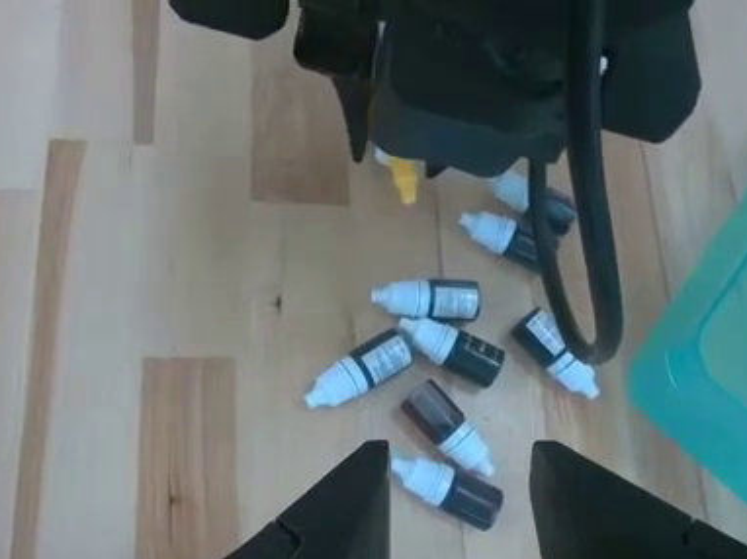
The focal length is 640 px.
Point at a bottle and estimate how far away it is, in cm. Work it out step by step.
Pixel: (374, 362)
Edge pixels: (305, 401), (407, 343)
Span in the image = sqrt((407 - 305)^2 + (401 - 343)^2) = 117 px
Actual span ≈ 4.9 cm
Depth = focal length * actual span / span in the image = 640 * 4.9 / 117 = 26.8 cm
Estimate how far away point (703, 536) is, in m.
0.07
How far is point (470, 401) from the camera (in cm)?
29.0
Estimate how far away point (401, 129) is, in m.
0.18
